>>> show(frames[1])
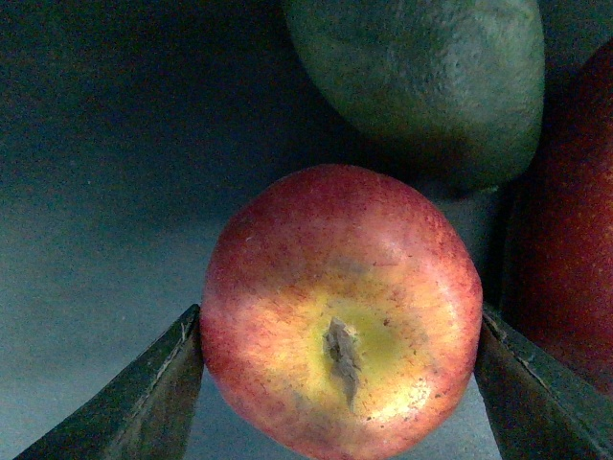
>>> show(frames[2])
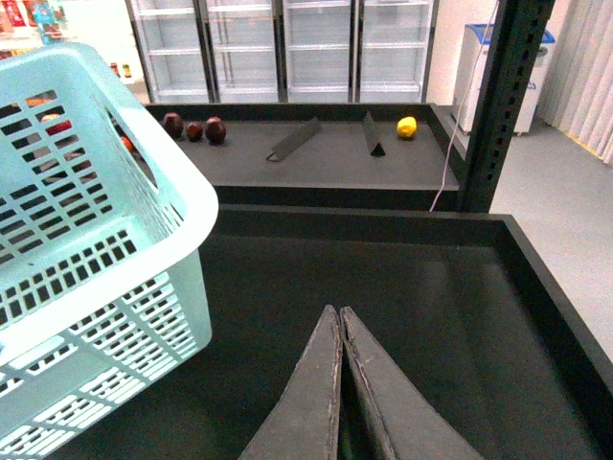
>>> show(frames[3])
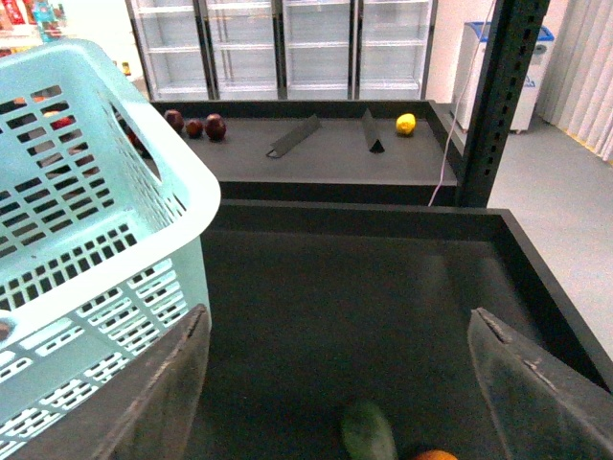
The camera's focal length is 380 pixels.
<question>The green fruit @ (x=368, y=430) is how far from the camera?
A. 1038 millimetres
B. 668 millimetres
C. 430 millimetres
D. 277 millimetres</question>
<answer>C.</answer>
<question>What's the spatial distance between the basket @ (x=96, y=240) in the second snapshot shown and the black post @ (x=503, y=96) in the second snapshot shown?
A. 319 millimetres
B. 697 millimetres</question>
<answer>B.</answer>
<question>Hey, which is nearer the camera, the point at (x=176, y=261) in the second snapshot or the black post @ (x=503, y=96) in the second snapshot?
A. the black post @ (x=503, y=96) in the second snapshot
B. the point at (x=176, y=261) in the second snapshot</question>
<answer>B.</answer>
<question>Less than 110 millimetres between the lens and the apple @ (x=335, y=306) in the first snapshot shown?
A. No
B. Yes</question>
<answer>B.</answer>
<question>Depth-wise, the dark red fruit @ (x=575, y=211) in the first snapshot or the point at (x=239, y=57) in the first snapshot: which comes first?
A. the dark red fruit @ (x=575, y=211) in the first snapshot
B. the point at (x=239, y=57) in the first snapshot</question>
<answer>A.</answer>
